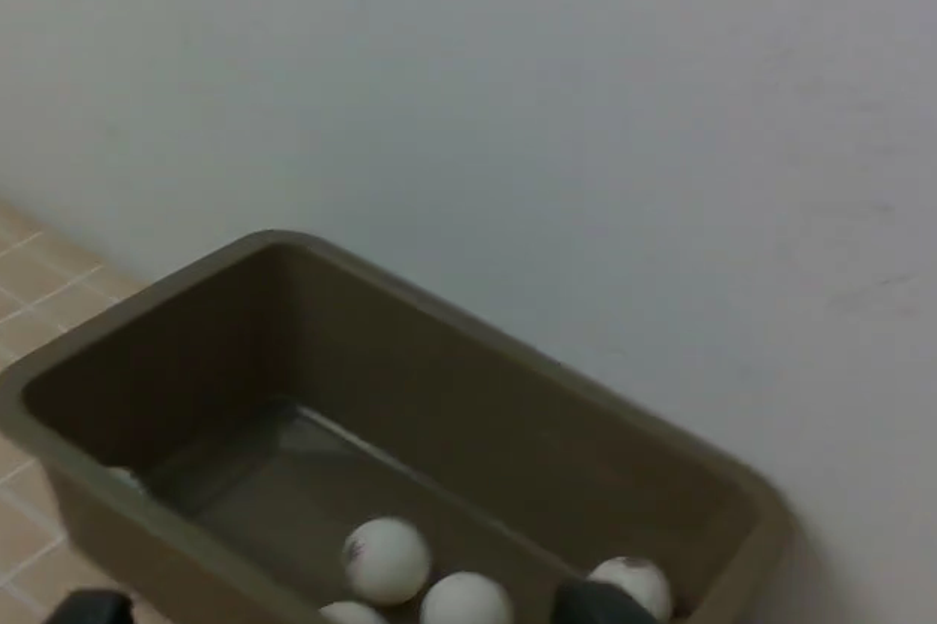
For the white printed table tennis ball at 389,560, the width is 0.038 meters.
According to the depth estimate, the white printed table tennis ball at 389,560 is 0.612 meters from the camera.
